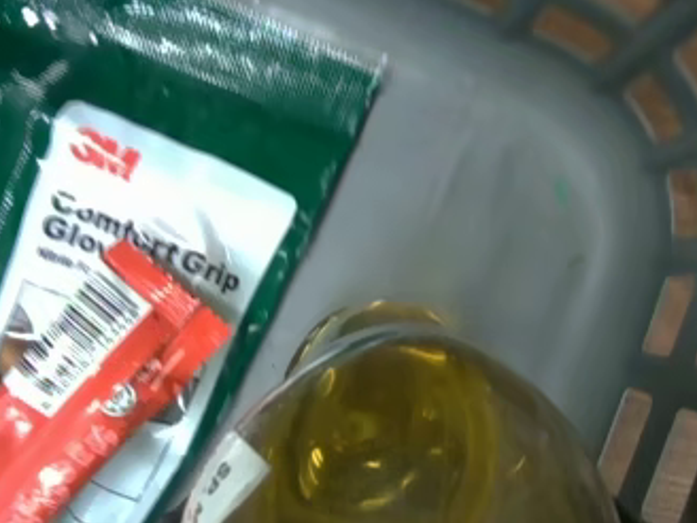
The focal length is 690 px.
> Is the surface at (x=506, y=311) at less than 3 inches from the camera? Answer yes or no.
No.
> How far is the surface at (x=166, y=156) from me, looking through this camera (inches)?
6.8 inches or so.
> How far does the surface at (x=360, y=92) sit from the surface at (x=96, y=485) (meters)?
Looks like 0.117 meters.
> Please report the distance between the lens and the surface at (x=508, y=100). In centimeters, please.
The surface at (x=508, y=100) sits about 18.4 centimeters away.
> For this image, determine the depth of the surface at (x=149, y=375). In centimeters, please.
It's 15.7 centimeters away.
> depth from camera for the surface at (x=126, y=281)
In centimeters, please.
That's 15.9 centimeters.
